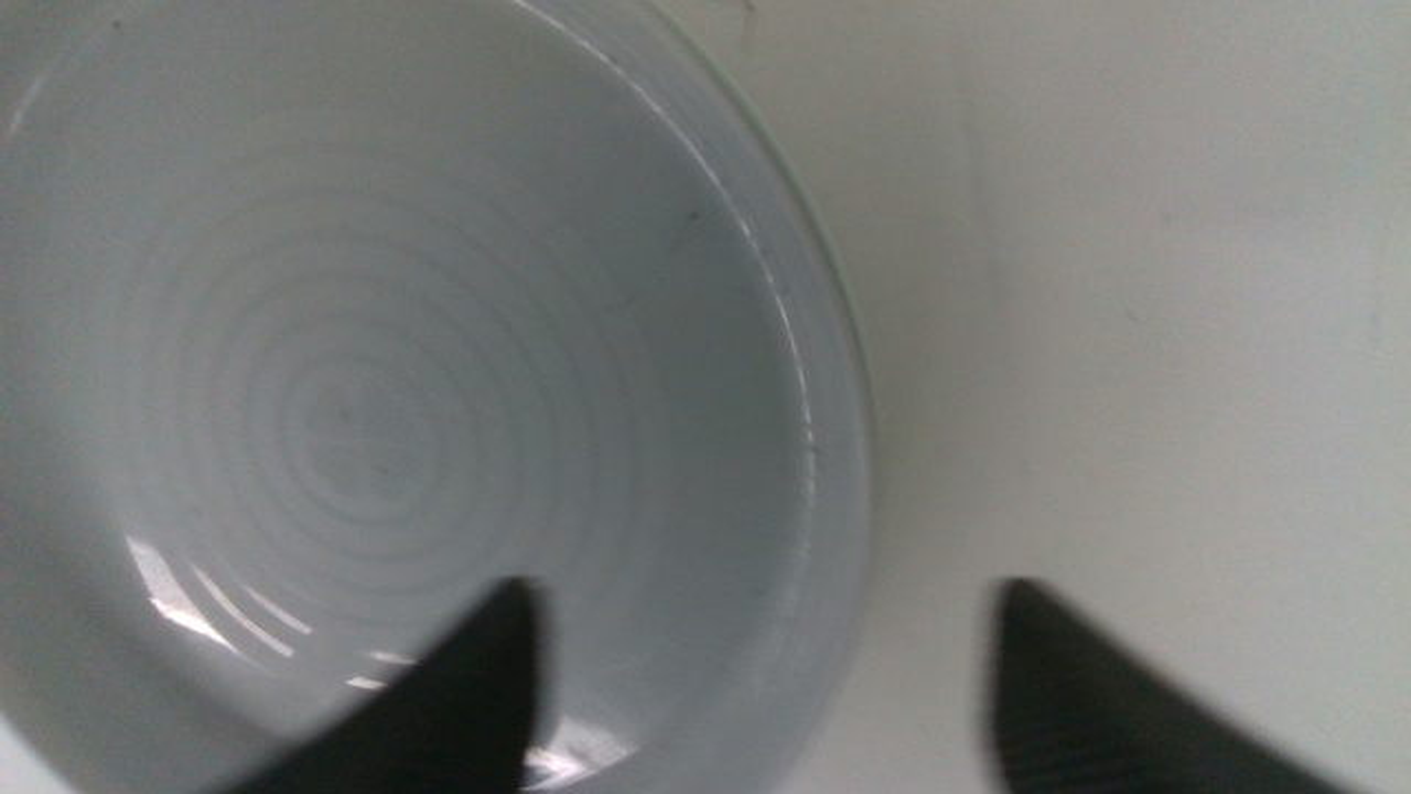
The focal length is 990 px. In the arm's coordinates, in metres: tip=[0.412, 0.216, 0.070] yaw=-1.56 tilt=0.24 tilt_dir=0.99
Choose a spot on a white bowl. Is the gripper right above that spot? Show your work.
White bowl: at (428, 342)
Going straight down, the gripper lands at: (803, 517)
Offset right in the picture: about -0.067 m
Offset up in the picture: about 0.029 m
Picture right, in the arm's axes = (cos(yaw), sin(yaw)) = (cos(-1.56), sin(-1.56)) = (0.011, -1.000)
Picture up, in the arm's axes = (-sin(yaw), cos(yaw)) = (1.000, 0.011)
Move = offset right * picture right + offset up * picture up = -0.067 * (0.011, -1.000) + 0.029 * (1.000, 0.011) = (0.028, 0.067) m
Target = tip + move = (0.412, 0.216) + (0.028, 0.067) = (0.440, 0.283) m
Distance to move = sqrt(0.028^2 + 0.067^2) = 0.073 m
Lined up (within 0.02 m)? 0.073 >= 0.02, so no
